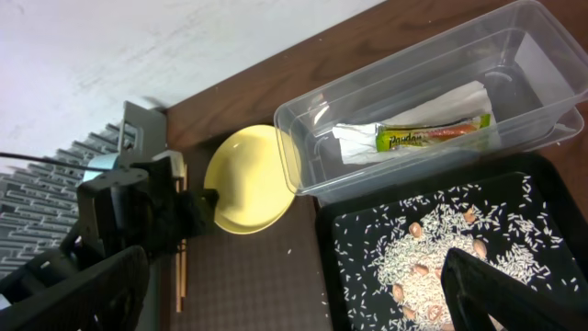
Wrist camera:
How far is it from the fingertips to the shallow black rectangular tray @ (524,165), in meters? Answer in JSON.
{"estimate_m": 0.366}
